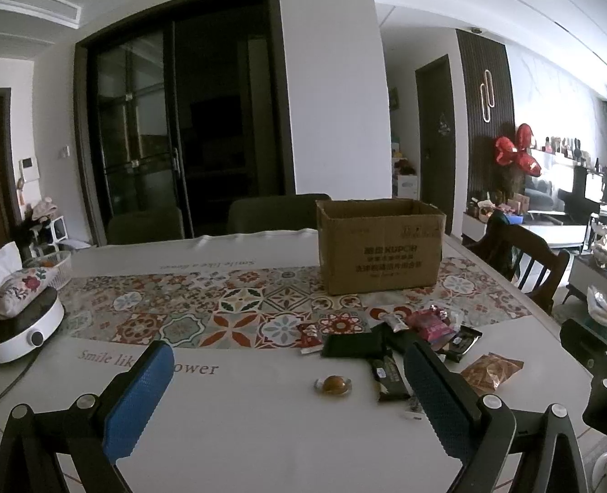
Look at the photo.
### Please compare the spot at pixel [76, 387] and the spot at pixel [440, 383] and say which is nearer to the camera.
The spot at pixel [440, 383].

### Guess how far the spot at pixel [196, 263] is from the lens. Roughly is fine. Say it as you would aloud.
Twenty-eight inches.

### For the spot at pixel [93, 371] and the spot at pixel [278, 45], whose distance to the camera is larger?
The spot at pixel [278, 45].

